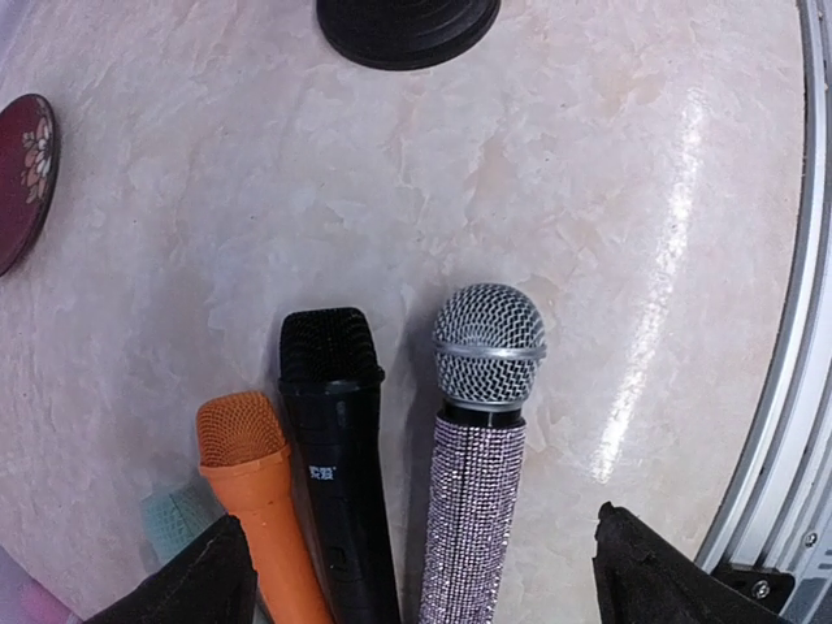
To reach the black microphone near (x=330, y=373), the glitter microphone near (x=489, y=341) would have to move horizontally in the image, toward the left.
If the glitter microphone near (x=489, y=341) were picked up and set down at the orange microphone near (x=243, y=451), it would have traveled across the image to the left.
The glitter microphone near (x=489, y=341) is the target; the vertical direction the orange microphone near (x=243, y=451) needs to travel in the image is up.
